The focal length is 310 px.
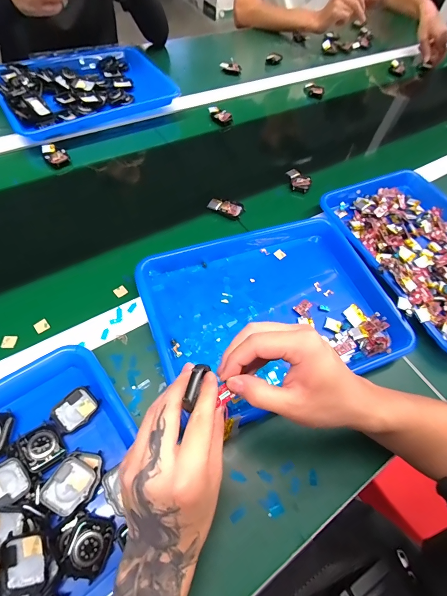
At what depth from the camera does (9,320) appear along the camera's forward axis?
1.313 ft

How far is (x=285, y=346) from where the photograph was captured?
0.243 metres

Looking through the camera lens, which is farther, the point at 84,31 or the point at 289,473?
the point at 84,31

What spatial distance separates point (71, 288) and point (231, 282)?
22.9cm

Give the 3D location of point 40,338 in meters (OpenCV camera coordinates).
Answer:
(-0.232, 0.051, 0.392)

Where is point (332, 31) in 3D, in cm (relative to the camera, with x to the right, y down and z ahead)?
(32.7, -79.7, 93.0)

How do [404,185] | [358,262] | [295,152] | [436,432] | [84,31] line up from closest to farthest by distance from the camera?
[436,432], [358,262], [404,185], [84,31], [295,152]

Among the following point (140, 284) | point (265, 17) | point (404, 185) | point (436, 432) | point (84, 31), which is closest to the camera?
point (436, 432)

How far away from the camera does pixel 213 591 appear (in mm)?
291

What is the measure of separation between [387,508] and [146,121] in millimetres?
941

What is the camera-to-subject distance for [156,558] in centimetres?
21.7

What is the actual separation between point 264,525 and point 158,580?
0.456ft

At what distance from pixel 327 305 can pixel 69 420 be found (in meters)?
0.361

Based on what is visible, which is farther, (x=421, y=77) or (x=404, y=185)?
(x=421, y=77)

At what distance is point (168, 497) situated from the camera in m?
0.200

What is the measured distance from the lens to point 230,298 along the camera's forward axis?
1.442ft

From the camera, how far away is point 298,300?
45.3cm

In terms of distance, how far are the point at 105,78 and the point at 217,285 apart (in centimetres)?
55.5

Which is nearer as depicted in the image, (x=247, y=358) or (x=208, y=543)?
(x=247, y=358)

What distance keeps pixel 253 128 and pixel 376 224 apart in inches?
40.05

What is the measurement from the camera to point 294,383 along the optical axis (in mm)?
251

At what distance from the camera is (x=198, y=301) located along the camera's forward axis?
0.433 metres

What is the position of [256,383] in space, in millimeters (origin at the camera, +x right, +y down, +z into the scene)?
(27, 68, 249)
